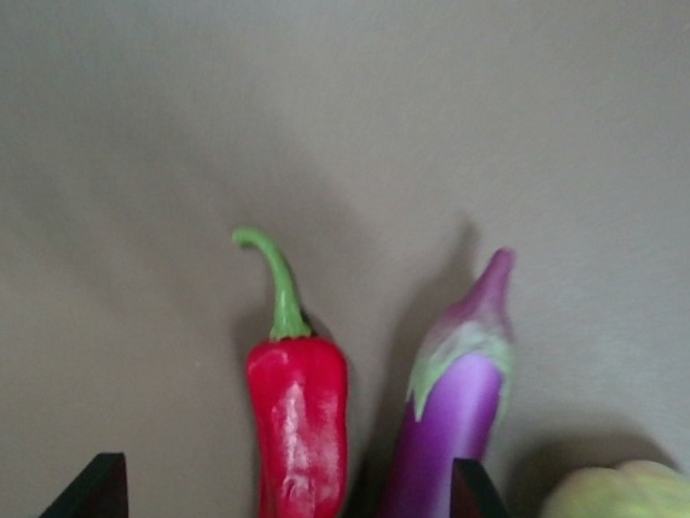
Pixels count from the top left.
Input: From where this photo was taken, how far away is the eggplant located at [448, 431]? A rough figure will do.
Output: 21 cm
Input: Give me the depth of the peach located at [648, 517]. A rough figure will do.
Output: 21 cm
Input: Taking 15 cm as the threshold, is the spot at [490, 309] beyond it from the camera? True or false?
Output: True
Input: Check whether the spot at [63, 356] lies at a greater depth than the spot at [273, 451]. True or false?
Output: True
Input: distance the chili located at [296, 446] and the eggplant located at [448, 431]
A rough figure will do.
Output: 6 cm
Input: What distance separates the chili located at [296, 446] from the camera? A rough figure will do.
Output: 21 cm
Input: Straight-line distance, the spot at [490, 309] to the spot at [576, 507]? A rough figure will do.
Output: 9 cm
